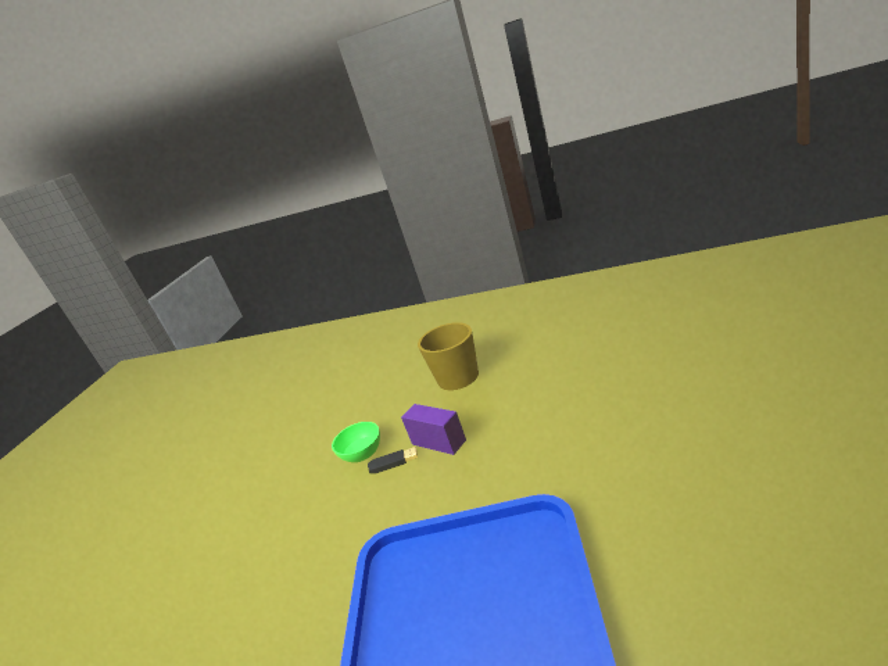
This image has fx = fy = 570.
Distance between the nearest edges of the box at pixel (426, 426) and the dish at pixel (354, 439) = 1.2 inches
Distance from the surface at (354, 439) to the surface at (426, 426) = 4.1 inches
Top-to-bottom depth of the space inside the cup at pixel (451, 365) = 2.0 inches
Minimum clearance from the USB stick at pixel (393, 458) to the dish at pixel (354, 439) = 0.4 inches
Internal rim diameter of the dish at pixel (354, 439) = 1.9 inches
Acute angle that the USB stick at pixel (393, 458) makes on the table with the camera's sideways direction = 9°
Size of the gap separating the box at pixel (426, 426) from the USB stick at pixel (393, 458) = 0.2 inches
